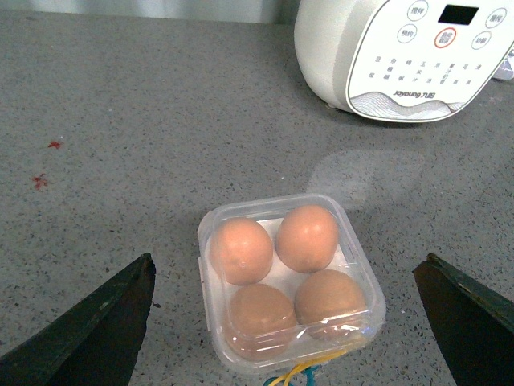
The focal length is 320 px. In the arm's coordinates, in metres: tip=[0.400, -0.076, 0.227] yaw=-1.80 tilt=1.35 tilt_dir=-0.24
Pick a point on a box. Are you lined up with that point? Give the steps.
Box: at (356, 327)
Spot straight below the gripper: (258, 376)
Error right in the image: about 0.051 m
Error up in the image: about 0.019 m
Image right, in the arm's axes = (cos(yaw), sin(yaw)) = (cos(-1.80), sin(-1.80)) = (-0.227, -0.974)
Image up, in the arm's axes = (-sin(yaw), cos(yaw)) = (0.974, -0.227)
Move = error right * image right + error up * image up = 0.051 * (-0.227, -0.974) + 0.019 * (0.974, -0.227) = (0.007, -0.054) m
New position = tip + move = (0.400, -0.076) + (0.007, -0.054) = (0.407, -0.130) m
Length of the move = sqrt(0.007^2 + (-0.054)^2) = 0.054 m
Lined up (within 0.02 m)? 0.054 >= 0.02, so no
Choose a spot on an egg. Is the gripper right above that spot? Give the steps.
Egg: at (307, 235)
Spot straight below the gripper: (258, 376)
Error right in the image: about 0.029 m
Error up in the image: about 0.074 m
Image right, in the arm's axes = (cos(yaw), sin(yaw)) = (cos(-1.80), sin(-1.80)) = (-0.227, -0.974)
Image up, in the arm's axes = (-sin(yaw), cos(yaw)) = (0.974, -0.227)
Move = error right * image right + error up * image up = 0.029 * (-0.227, -0.974) + 0.074 * (0.974, -0.227) = (0.065, -0.045) m
New position = tip + move = (0.400, -0.076) + (0.065, -0.045) = (0.465, -0.121) m
Length of the move = sqrt(0.065^2 + (-0.045)^2) = 0.079 m
Lined up (within 0.02 m)? 0.079 >= 0.02, so no
